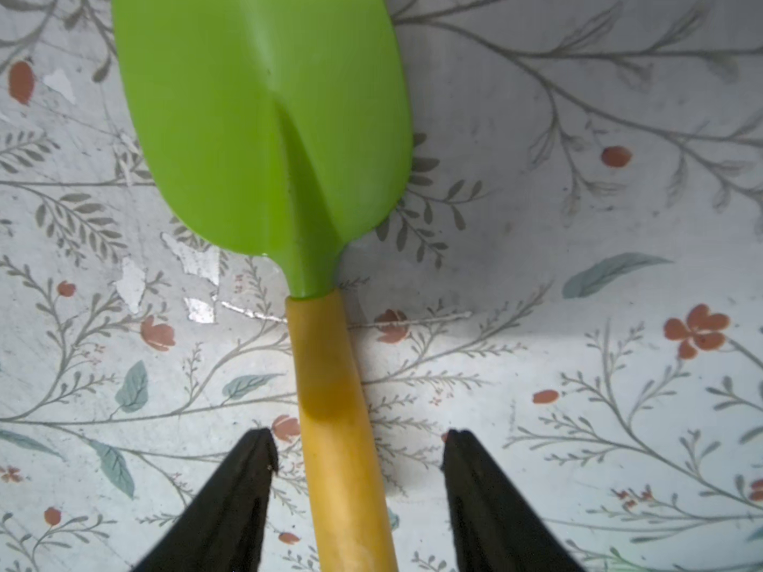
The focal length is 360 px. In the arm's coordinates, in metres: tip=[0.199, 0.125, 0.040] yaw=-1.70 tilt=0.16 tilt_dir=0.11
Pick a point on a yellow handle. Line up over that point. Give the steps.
Yellow handle: at (343, 472)
Where the gripper would land: (368, 365)
Error right in the image ≈ -0.007 m
Error up in the image ≈ -0.020 m
Image right, in the arm's axes = (cos(yaw), sin(yaw)) = (cos(-1.70), sin(-1.70)) = (-0.129, -0.992)
Image up, in the arm's axes = (-sin(yaw), cos(yaw)) = (0.992, -0.129)
Move = error right × image right + error up × image up = -0.007 × (-0.129, -0.992) + (-0.020) × (0.992, -0.129) = (-0.019, 0.010) m
Goal = tip + move = (0.199, 0.125) + (-0.019, 0.010) = (0.180, 0.135) m
Length of the move = √((-0.019)² + 0.010²) = 0.021 m
Lined up before moving (within 0.02 m)? 0.021 ≥ 0.02, so no
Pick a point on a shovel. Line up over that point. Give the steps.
Shovel: at (264, 82)
Where the gripper would land: (368, 365)
Error right in the image ≈ -0.027 m
Error up in the image ≈ 0.086 m
Image right, in the arm's axes = (cos(yaw), sin(yaw)) = (cos(-1.70), sin(-1.70)) = (-0.129, -0.992)
Image up, in the arm's axes = (-sin(yaw), cos(yaw)) = (0.992, -0.129)
Move = error right × image right + error up × image up = -0.027 × (-0.129, -0.992) + 0.086 × (0.992, -0.129) = (0.089, 0.016) m
Goal = tip + move = (0.199, 0.125) + (0.089, 0.016) = (0.288, 0.141) m
Length of the move = √(0.089² + 0.016²) = 0.090 m
Lined up before moving (within 0.02 m)? 0.090 ≥ 0.02, so no
